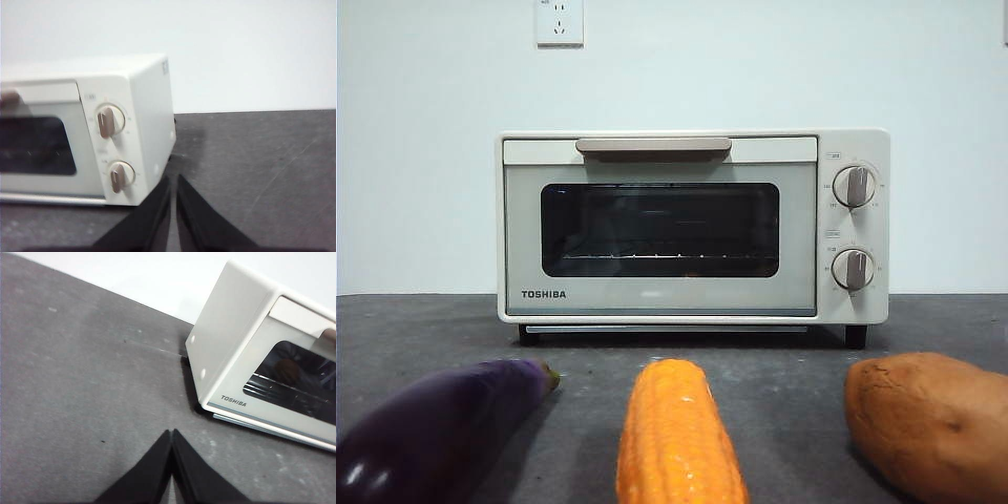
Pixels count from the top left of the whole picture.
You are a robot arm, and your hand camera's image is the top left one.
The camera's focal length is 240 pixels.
Which sits in front relative to the camera, the oven seen at x=105, y=136 or the spot at pixel x=258, y=101?

oven seen at x=105, y=136

The spot at pixel x=265, y=171 — depth, in cm? Digits only.

41.5

Depth to the spot at pixel x=32, y=8, please. (in cm) Digits only.

68.6

depth from camera for the spot at pixel x=166, y=159
(in cm) Digits only.

40.9

Would you say the spot at pixel x=65, y=87 or the spot at pixel x=158, y=83 is farther from the camera?

spot at pixel x=158, y=83

